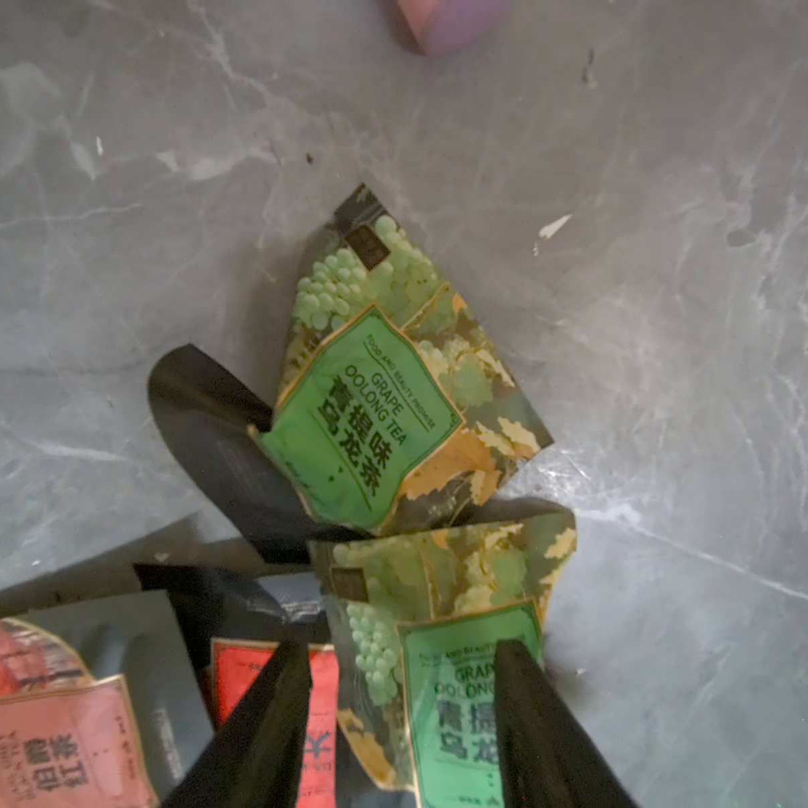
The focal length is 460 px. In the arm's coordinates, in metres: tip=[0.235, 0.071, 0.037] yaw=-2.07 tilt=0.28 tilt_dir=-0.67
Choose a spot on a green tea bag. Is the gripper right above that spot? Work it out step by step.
Green tea bag: pixel (405, 427)
Where the gripper would land: (395, 624)
Gap right in the picture ≈ 0.003 m
Gap up in the picture ≈ 0.043 m
Picture right, in the arm's axes = (cos(yaw), sin(yaw)) = (cos(-2.07), sin(-2.07)) = (-0.479, -0.878)
Picture up, in the arm's axes = (-sin(yaw), cos(yaw)) = (0.878, -0.479)
Move = gap right × picture right + gap up × picture up = 0.003 × (-0.479, -0.878) + 0.043 × (0.878, -0.479) = (0.036, -0.023) m
Goal = tip + move = (0.235, 0.071) + (0.036, -0.023) = (0.271, 0.048) m
Distance to move = √(0.036² + (-0.023)²) = 0.043 m
Lined up (within 0.02 m)? 0.043 ≥ 0.02, so no
